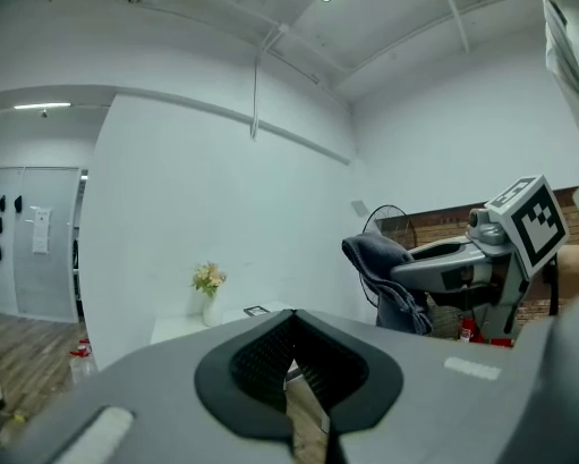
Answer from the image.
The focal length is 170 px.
Is pixel <275, 203> less than 2 m out from the lens? Yes or no?
Yes.

cloth visible? Yes or no?
Yes.

Depth estimate for pixel <188, 177>, please. Measure in meters. Number only.
0.93

